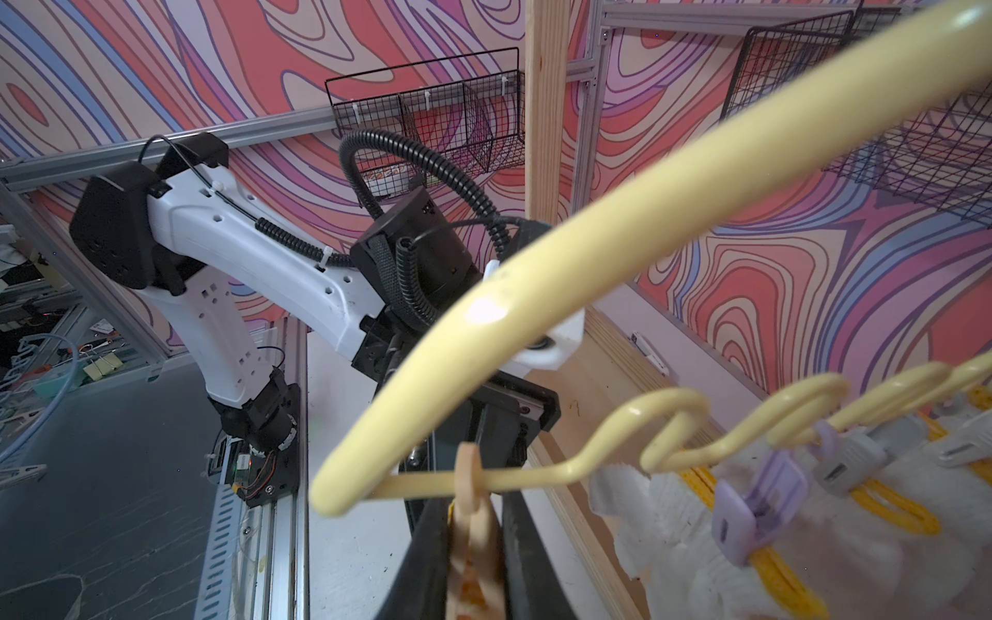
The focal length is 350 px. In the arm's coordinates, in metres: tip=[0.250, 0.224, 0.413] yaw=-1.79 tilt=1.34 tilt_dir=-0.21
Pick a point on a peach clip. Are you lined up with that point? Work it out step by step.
Peach clip: pixel (472, 536)
Spot straight below the gripper: (481, 507)
Gap right in the picture ≈ -0.001 m
Gap up in the picture ≈ -0.013 m
Picture right, in the arm's axes = (cos(yaw), sin(yaw)) = (cos(-1.79), sin(-1.79)) = (-0.217, -0.976)
Picture up, in the arm's axes = (-sin(yaw), cos(yaw)) = (0.976, -0.217)
Move = gap right * picture right + gap up * picture up = -0.001 * (-0.217, -0.976) + (-0.013) * (0.976, -0.217) = (-0.012, 0.004) m
Target = tip + move = (0.250, 0.224) + (-0.012, 0.004) = (0.238, 0.228) m
Length of the move = sqrt((-0.012)^2 + 0.004^2) = 0.013 m
Lined up (within 0.02 m)? 0.013 < 0.02, so yes
